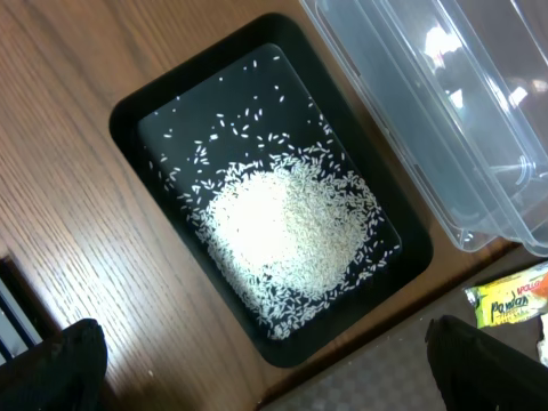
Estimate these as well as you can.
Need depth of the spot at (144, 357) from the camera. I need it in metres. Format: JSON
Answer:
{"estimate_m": 0.337}
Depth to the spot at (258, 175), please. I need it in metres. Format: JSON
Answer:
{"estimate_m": 0.354}
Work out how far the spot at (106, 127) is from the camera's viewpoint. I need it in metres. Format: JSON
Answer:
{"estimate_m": 0.330}
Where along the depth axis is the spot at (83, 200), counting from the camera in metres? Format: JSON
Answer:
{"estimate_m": 0.327}
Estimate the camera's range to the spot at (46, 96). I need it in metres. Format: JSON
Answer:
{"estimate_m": 0.322}
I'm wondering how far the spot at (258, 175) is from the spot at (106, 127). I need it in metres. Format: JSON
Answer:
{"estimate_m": 0.145}
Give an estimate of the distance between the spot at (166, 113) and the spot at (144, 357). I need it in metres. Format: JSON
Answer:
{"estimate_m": 0.226}
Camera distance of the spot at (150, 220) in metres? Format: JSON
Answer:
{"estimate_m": 0.337}
